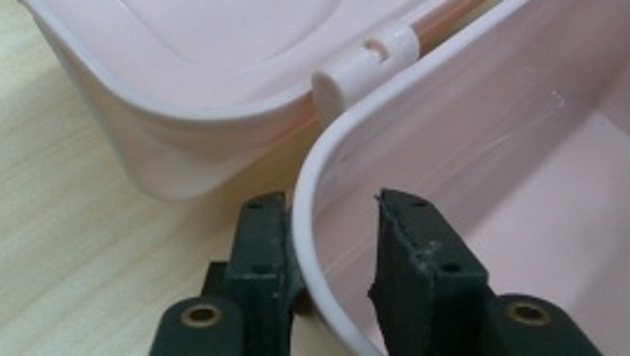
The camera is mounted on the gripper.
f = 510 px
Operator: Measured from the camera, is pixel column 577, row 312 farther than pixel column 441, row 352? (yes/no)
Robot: Yes.
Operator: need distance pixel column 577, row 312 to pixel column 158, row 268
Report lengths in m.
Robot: Approximately 0.174 m.
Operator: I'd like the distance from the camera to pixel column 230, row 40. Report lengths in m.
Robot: Maybe 0.135 m.
